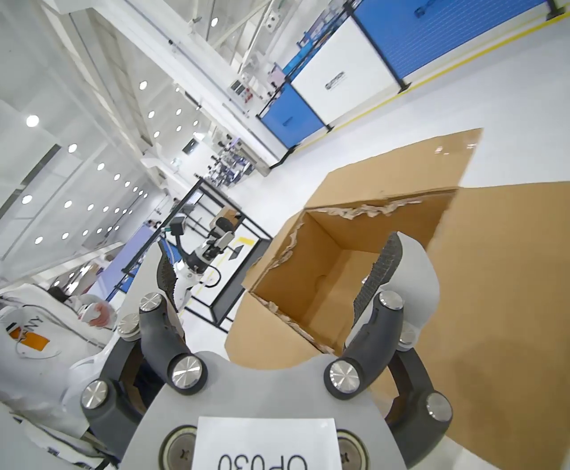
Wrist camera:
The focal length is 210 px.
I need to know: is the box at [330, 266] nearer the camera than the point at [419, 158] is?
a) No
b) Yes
a
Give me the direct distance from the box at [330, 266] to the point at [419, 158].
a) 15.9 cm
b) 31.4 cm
b
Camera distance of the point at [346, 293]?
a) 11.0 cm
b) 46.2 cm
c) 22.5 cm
b
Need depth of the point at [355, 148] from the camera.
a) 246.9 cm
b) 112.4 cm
a
